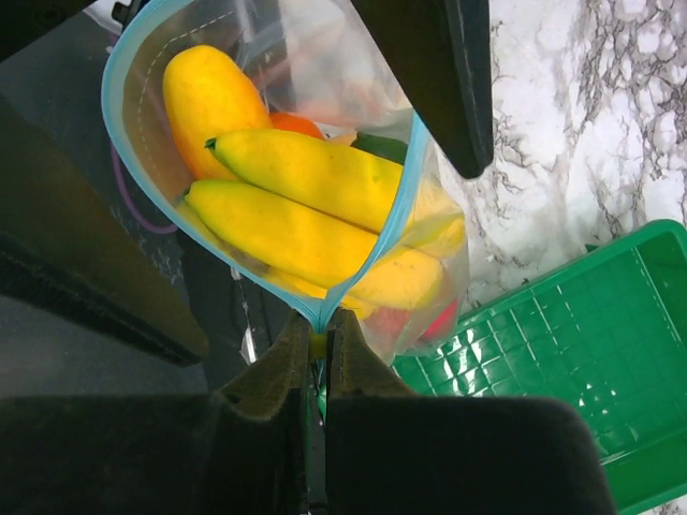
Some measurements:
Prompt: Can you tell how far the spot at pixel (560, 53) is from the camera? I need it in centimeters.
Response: It's 42.0 centimeters away.

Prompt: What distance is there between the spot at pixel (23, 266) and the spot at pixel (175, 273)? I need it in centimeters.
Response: About 42.9 centimeters apart.

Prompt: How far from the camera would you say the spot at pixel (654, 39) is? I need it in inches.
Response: Estimated at 16.2 inches.

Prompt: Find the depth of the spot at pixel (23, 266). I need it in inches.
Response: Somewhere near 2.5 inches.

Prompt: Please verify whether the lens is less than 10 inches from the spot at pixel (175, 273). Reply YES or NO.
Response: NO.

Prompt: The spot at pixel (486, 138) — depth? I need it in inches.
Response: It's about 3.5 inches away.

